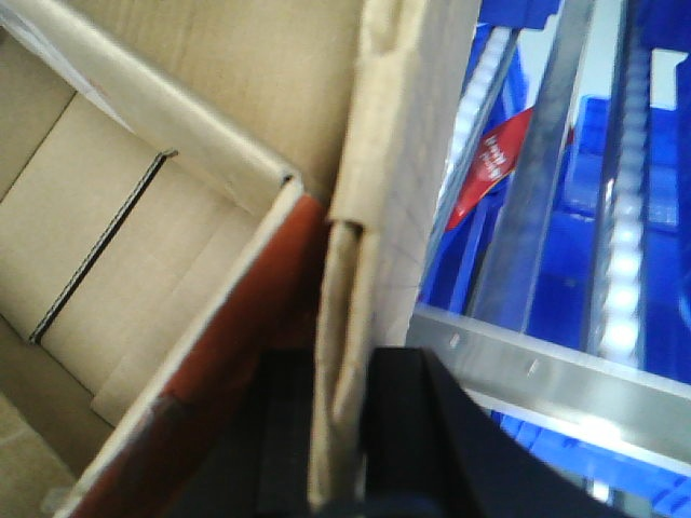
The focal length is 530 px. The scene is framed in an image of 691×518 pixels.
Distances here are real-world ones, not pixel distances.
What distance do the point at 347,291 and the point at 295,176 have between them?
0.122 feet

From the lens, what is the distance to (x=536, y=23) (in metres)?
0.683

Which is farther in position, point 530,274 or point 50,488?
point 530,274

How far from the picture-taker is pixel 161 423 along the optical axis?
0.350ft

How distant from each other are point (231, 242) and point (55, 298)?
11.5 cm

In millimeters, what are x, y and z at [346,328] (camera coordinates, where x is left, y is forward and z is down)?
(0, 84, 14)

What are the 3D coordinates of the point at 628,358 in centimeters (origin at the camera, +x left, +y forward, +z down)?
(-21.0, 39.4, 8.8)

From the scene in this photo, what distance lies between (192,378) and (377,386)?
0.038 meters

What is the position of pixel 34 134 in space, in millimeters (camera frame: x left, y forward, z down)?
(195, 339, -67)

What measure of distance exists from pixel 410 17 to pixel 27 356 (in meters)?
0.299

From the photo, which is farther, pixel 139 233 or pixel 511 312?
pixel 511 312

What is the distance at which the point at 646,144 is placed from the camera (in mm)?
569

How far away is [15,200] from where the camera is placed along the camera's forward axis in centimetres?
33.9

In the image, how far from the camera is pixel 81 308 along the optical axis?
0.311m

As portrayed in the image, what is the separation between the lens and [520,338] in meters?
0.379

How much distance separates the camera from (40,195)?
335mm

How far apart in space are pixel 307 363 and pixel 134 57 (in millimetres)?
94

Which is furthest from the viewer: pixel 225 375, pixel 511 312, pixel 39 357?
pixel 511 312

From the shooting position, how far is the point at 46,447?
22.5cm

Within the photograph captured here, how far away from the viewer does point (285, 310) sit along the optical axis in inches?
4.80

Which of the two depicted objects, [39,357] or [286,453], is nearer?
[286,453]

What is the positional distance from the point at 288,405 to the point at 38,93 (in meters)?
0.329

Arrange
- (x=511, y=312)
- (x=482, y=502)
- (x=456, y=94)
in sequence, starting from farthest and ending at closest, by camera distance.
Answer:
(x=511, y=312) > (x=456, y=94) > (x=482, y=502)
